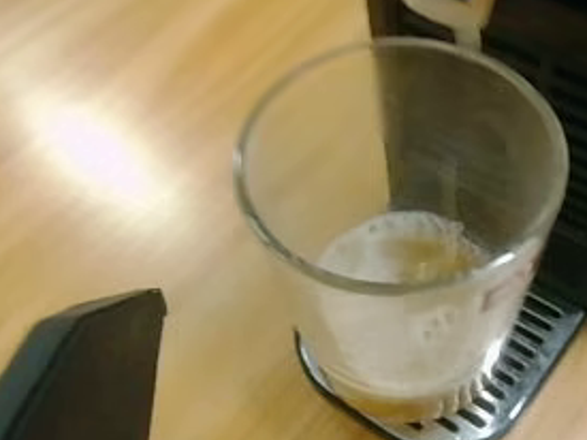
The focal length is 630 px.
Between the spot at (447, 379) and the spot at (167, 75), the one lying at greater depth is the spot at (167, 75).
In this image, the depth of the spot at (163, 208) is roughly 11.3 in.
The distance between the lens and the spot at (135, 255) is 10.8 in.
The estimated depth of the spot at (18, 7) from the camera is 15.3 in.
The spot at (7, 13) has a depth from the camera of 15.3 in.
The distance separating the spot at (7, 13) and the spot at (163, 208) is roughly 6.8 in.
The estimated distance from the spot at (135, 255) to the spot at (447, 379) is 6.2 in.
